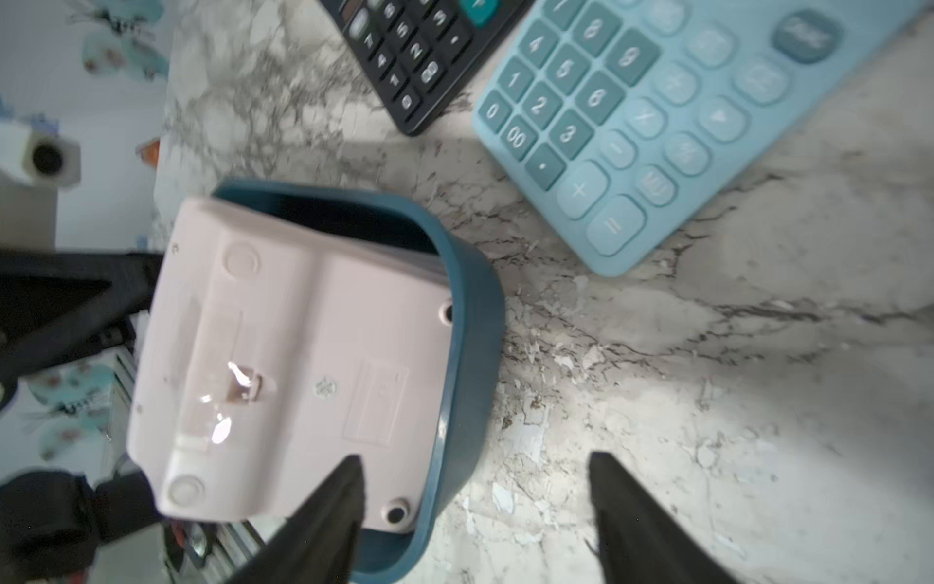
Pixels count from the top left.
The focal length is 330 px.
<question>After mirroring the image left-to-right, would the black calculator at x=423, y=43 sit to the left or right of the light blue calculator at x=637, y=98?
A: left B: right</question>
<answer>B</answer>
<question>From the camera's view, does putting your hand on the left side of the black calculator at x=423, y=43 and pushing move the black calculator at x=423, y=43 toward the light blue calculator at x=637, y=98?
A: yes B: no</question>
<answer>A</answer>
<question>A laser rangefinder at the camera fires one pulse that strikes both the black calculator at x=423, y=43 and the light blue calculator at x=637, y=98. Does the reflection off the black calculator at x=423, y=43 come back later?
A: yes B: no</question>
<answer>A</answer>
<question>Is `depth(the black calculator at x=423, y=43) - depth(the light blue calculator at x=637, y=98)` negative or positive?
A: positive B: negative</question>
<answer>A</answer>
